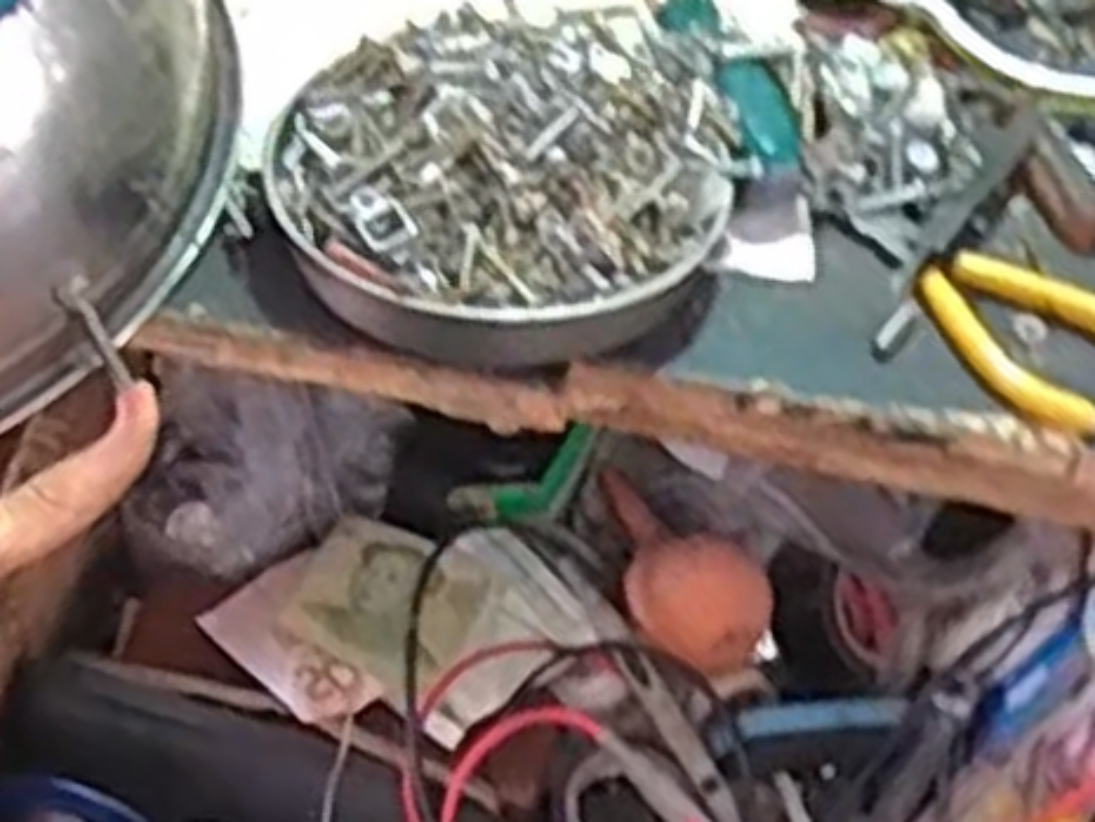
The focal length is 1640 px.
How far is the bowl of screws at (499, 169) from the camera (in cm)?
49.8
